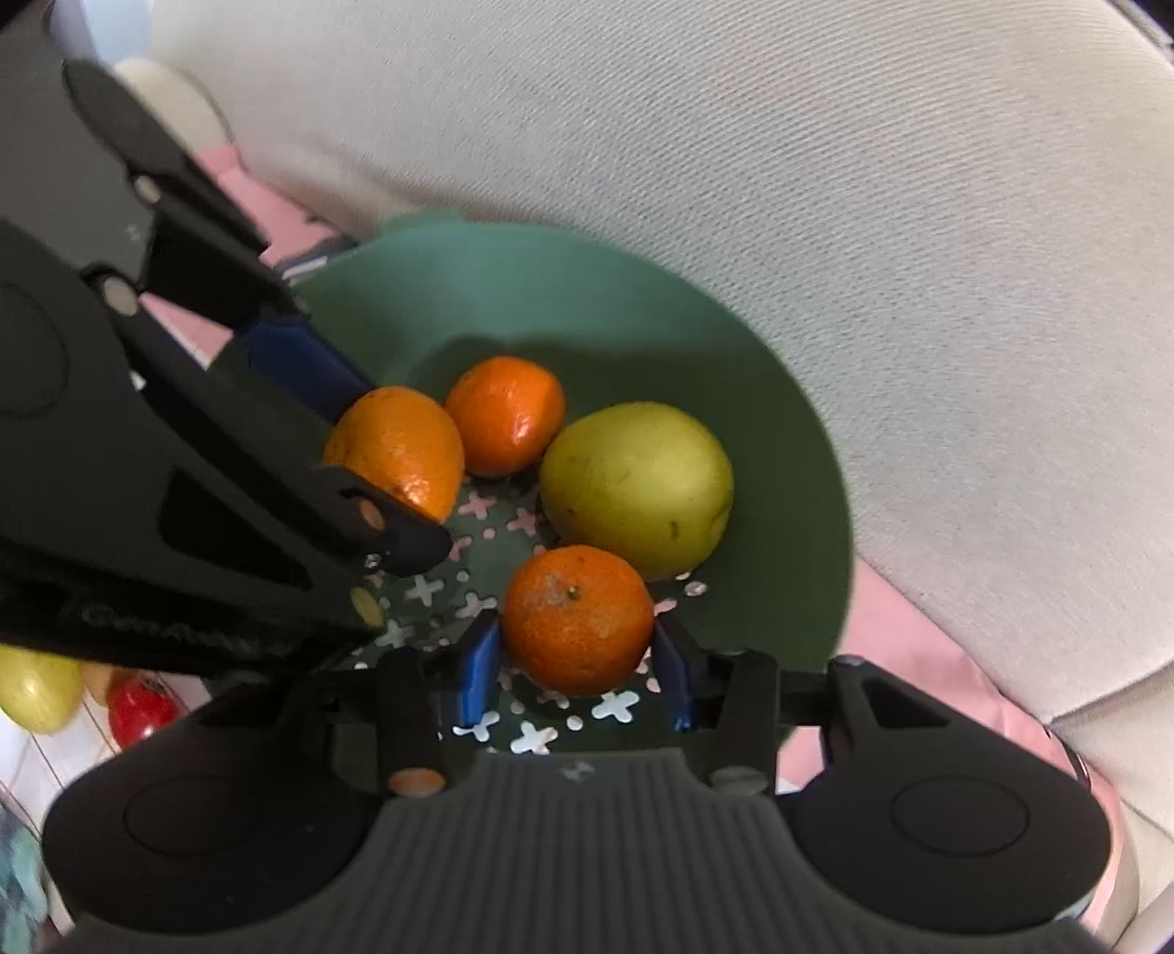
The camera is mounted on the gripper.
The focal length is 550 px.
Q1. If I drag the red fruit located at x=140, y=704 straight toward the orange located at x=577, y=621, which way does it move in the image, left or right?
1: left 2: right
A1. 2

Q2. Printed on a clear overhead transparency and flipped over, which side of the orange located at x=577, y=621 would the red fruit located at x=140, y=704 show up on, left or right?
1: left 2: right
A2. 2

